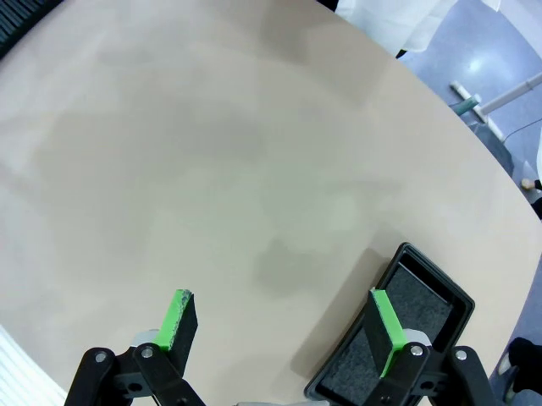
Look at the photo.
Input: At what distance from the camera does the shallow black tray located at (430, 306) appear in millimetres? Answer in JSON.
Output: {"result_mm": 312}
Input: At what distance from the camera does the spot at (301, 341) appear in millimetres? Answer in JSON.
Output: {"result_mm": 293}
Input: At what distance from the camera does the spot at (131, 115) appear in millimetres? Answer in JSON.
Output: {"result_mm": 301}
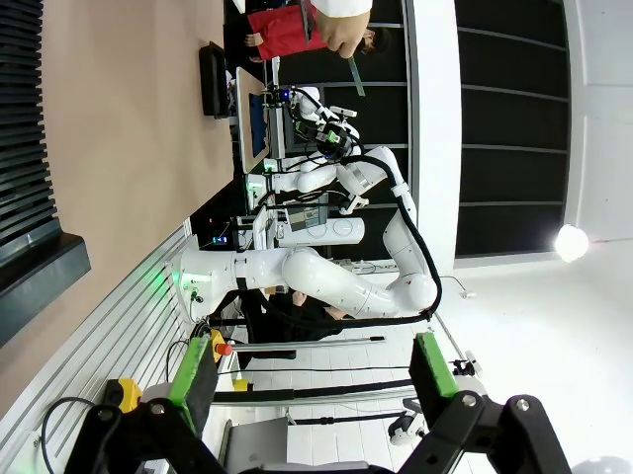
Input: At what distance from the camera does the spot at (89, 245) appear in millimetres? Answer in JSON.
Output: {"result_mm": 331}
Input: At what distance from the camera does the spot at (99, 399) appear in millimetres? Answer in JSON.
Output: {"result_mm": 505}
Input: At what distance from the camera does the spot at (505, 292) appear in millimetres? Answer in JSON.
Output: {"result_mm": 4604}
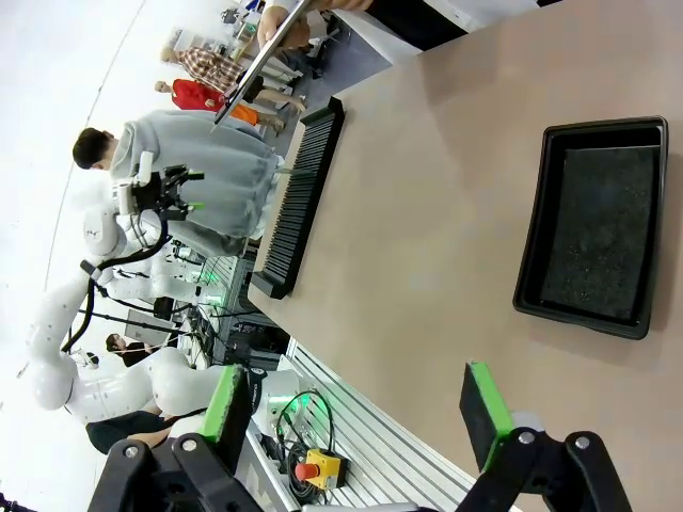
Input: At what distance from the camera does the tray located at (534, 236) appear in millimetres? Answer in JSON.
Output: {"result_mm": 335}
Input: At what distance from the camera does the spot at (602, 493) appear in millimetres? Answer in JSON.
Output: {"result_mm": 64}
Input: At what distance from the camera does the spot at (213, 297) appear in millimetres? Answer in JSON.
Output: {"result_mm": 2037}
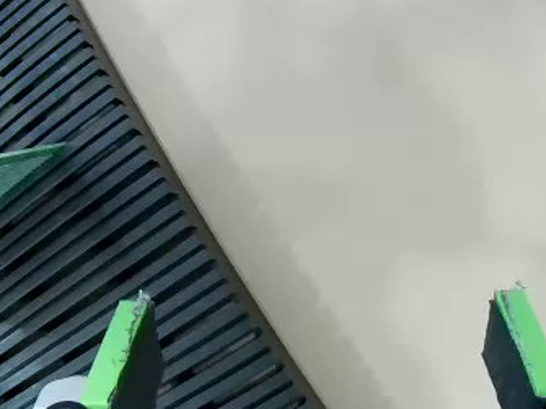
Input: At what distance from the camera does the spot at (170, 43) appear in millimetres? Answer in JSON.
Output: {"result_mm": 261}
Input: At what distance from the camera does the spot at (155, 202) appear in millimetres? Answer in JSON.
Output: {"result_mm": 240}
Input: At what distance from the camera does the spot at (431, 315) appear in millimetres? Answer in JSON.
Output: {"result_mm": 237}
